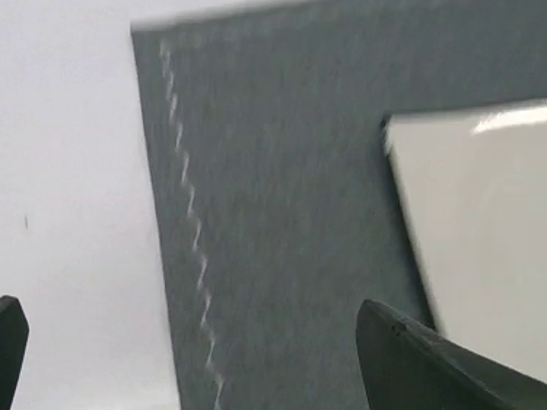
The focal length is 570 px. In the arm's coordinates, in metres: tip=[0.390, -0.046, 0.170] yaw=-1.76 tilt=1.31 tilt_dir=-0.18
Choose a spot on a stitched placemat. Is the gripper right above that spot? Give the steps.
Stitched placemat: at (266, 105)
Spot straight below the gripper: (210, 400)
Gap right in the image ≈ 0.033 m
Gap up in the image ≈ 0.174 m
Image right, in the arm's axes = (cos(yaw), sin(yaw)) = (cos(-1.76), sin(-1.76)) = (-0.188, -0.982)
Image up, in the arm's axes = (-sin(yaw), cos(yaw)) = (0.982, -0.188)
Move = gap right × image right + gap up × image up = 0.033 × (-0.188, -0.982) + 0.174 × (0.982, -0.188) = (0.165, -0.065) m
Target = tip + move = (0.390, -0.046) + (0.165, -0.065) = (0.555, -0.111) m
Distance to move = √(0.165² + (-0.065)²) = 0.177 m
Lined up (within 0.02 m)? 0.177 ≥ 0.02, so no
